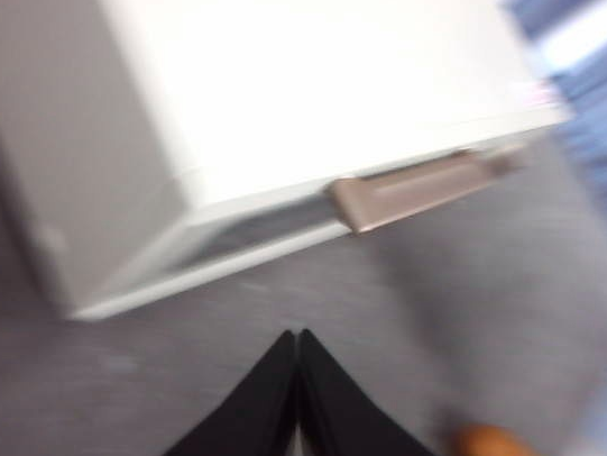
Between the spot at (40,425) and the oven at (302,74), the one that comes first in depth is the oven at (302,74).
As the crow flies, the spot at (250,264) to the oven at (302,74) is 21.4 cm.
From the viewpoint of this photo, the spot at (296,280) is 45.3 cm away.
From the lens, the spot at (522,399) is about 57.8 cm away.
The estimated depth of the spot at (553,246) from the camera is 77.6 cm.
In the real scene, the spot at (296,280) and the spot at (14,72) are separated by 27.8 cm, point to point.
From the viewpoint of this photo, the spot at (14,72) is 23.9 cm away.
